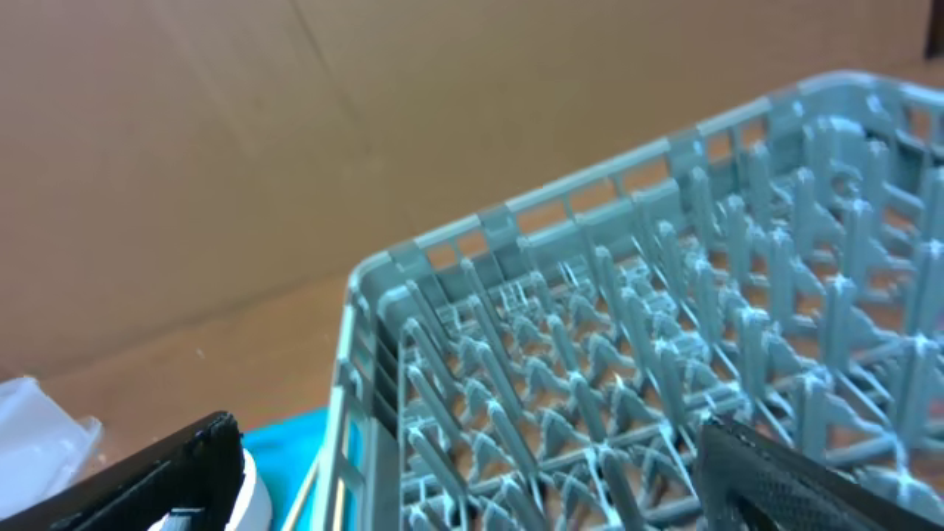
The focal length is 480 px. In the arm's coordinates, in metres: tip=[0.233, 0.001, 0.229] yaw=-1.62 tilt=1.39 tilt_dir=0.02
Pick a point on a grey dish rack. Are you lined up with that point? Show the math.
Grey dish rack: pixel (578, 316)
Spot straight below the gripper: below the image
Offset right in the image ≈ 0.017 m
Offset up in the image ≈ 0.264 m
Image right, in the arm's axes = (cos(yaw), sin(yaw)) = (cos(-1.62), sin(-1.62)) = (-0.049, -0.999)
Image up, in the arm's axes = (-sin(yaw), cos(yaw)) = (0.999, -0.049)
Move = offset right * image right + offset up * image up = 0.017 * (-0.049, -0.999) + 0.264 * (0.999, -0.049) = (0.263, -0.030) m
Target = tip + move = (0.233, 0.001) + (0.263, -0.030) = (0.496, -0.029) m
Distance to move = sqrt(0.263^2 + (-0.030)^2) = 0.265 m
Lined up (within 0.02 m)? 0.265 >= 0.02, so no
